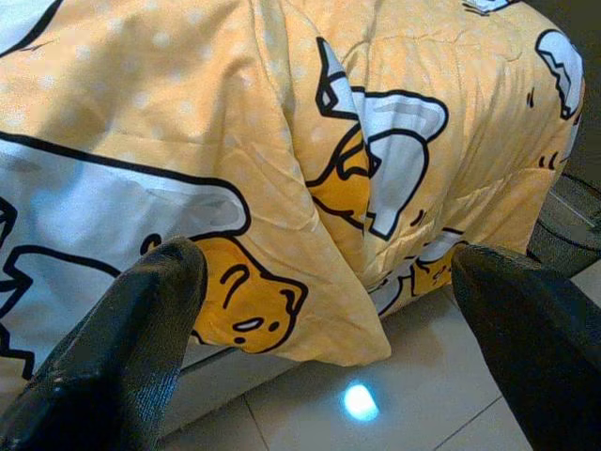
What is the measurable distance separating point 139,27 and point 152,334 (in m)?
0.267

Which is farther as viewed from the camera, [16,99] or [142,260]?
[16,99]

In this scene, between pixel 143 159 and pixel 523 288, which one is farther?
pixel 143 159

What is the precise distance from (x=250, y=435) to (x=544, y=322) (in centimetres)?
74.3

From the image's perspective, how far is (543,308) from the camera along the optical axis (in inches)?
2.69

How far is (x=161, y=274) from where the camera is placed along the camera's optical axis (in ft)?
0.254

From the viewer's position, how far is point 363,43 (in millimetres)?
390

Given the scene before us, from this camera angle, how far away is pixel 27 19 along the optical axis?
273 mm

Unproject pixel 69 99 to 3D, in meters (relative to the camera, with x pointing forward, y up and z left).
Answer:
(0.256, 0.084, 0.157)

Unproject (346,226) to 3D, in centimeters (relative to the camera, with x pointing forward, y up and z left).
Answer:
(33.7, -0.3, -3.9)

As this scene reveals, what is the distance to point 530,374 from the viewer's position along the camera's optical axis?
0.073 m

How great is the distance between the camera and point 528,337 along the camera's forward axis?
73 mm

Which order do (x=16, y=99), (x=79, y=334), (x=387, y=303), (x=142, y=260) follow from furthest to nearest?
(x=387, y=303), (x=16, y=99), (x=142, y=260), (x=79, y=334)

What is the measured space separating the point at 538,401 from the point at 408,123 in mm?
355

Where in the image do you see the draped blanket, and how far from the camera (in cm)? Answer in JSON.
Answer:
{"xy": [310, 140], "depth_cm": 30.2}

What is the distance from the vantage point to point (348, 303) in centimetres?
36.3

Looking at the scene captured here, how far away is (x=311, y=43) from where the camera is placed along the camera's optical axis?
12.34 inches

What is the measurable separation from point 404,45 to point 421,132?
101 millimetres
